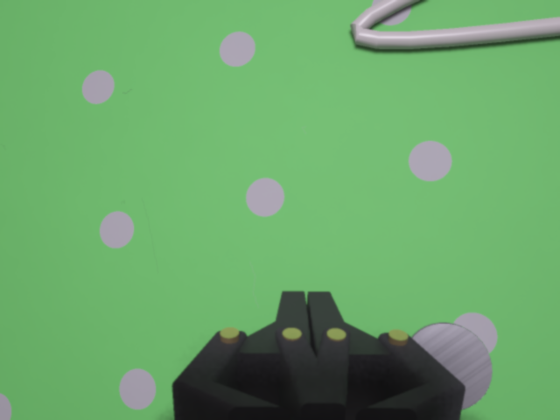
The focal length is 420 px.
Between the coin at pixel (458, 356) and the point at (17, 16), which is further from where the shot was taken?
point at (17, 16)
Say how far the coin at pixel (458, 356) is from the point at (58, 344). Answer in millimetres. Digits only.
137
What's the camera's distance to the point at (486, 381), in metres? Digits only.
0.126
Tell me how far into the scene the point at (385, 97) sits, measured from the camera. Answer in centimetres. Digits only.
14.4
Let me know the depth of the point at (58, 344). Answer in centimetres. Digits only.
15.3
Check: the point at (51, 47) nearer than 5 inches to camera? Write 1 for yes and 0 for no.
0
